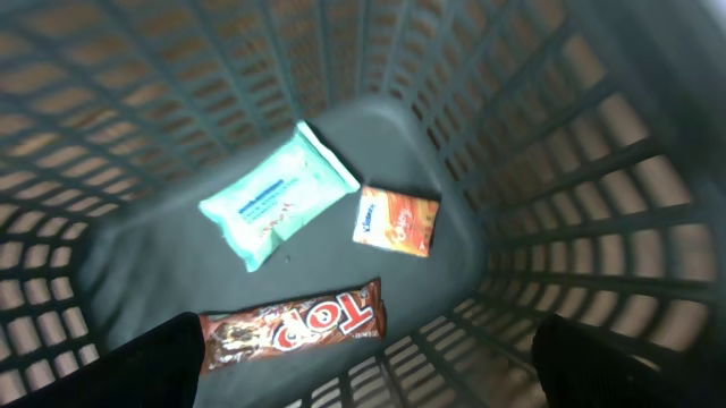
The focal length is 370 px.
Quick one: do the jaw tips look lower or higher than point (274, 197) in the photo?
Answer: Lower.
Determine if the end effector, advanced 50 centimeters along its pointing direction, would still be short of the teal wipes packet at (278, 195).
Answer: No.
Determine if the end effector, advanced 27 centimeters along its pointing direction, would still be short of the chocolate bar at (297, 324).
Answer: No.
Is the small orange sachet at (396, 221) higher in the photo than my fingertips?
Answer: Yes.
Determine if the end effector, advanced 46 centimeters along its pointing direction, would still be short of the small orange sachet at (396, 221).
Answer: No.
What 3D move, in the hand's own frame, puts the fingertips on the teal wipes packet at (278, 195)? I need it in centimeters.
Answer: 8.0 centimeters to the left, then 7.0 centimeters down, then 23.8 centimeters forward.
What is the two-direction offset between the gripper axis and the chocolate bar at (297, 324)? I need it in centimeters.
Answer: 6.1 centimeters to the left, then 17.0 centimeters down.
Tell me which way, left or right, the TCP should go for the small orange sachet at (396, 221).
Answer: Right.
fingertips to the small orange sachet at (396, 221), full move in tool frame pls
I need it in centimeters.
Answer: 2.9 centimeters to the right, then 9.7 centimeters down, then 23.7 centimeters forward.
